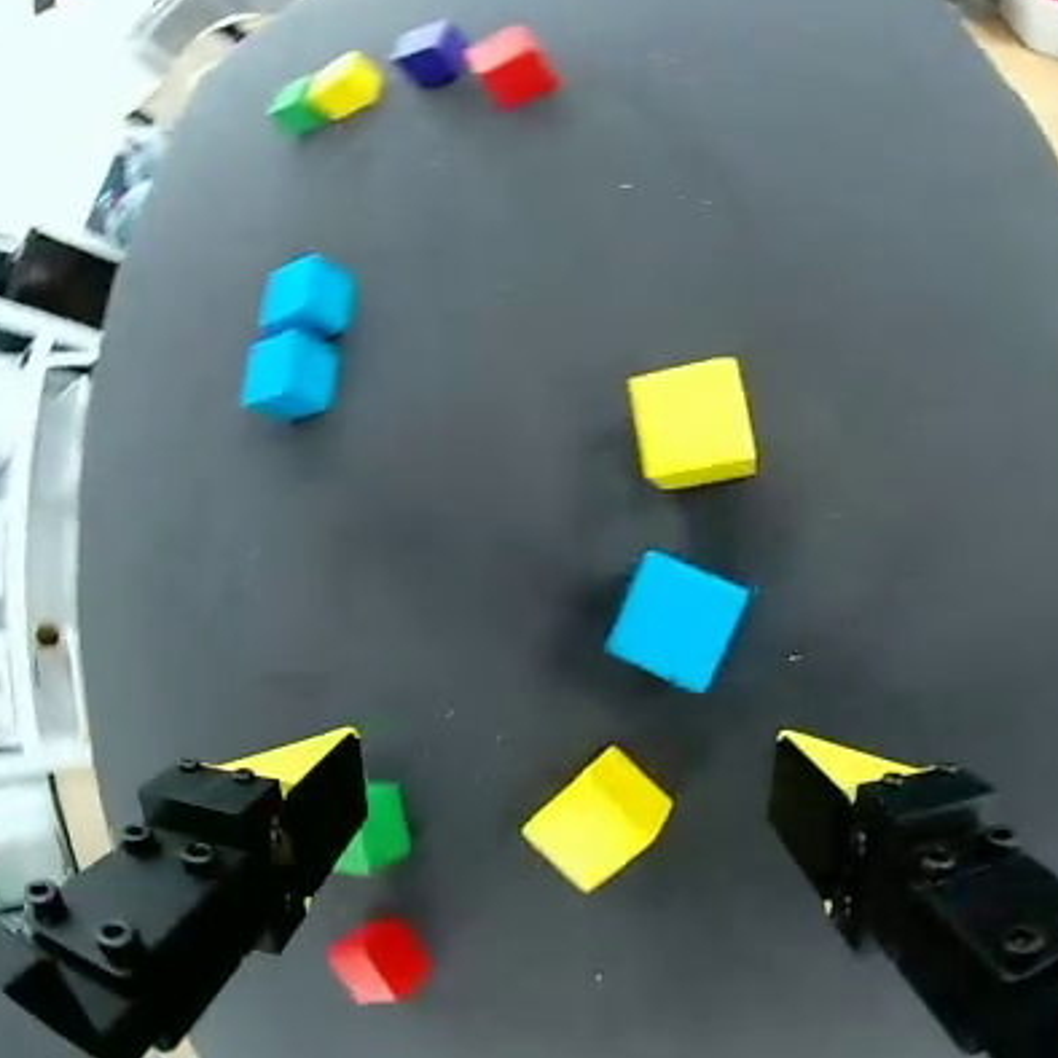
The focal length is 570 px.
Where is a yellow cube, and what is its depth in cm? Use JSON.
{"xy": [608, 814], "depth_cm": 14.9}
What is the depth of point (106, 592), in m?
0.316
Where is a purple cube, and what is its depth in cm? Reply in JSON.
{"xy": [422, 57], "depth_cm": 22.0}
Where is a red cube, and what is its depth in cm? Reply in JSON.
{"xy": [506, 63], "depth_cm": 19.2}
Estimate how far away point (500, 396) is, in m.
0.207
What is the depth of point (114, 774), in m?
0.306
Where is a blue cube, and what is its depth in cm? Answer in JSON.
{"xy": [680, 613], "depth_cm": 14.9}
